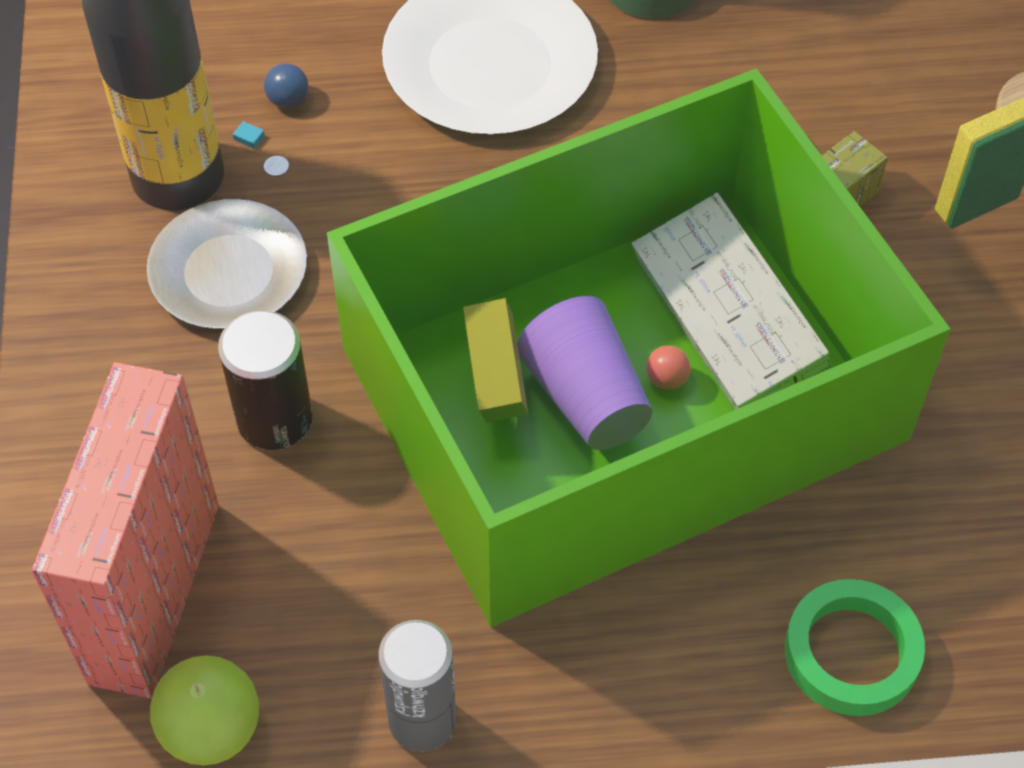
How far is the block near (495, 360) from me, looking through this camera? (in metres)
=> 1.53 metres
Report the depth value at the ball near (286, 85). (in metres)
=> 1.74 metres
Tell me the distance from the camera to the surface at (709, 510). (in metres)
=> 1.50 metres
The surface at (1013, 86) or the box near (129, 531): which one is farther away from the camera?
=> the surface at (1013, 86)
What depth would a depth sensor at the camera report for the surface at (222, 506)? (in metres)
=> 1.54 metres
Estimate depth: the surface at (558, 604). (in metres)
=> 1.50 metres
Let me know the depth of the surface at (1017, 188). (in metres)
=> 1.60 metres
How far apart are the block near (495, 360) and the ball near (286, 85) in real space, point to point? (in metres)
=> 0.39 metres
